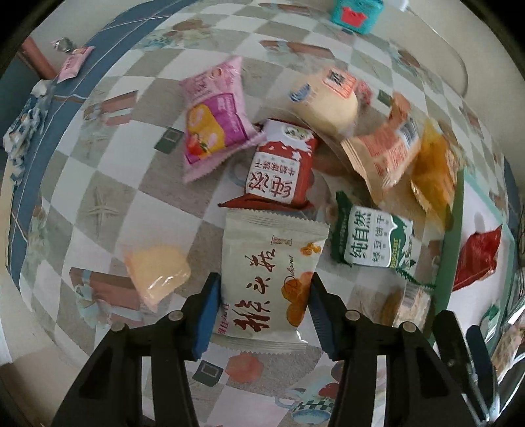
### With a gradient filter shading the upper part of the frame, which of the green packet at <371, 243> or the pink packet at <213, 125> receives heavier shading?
The pink packet

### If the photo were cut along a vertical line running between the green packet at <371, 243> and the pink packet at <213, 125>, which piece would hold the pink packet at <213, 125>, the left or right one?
Left

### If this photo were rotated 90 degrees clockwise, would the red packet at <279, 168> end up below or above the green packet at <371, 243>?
Above

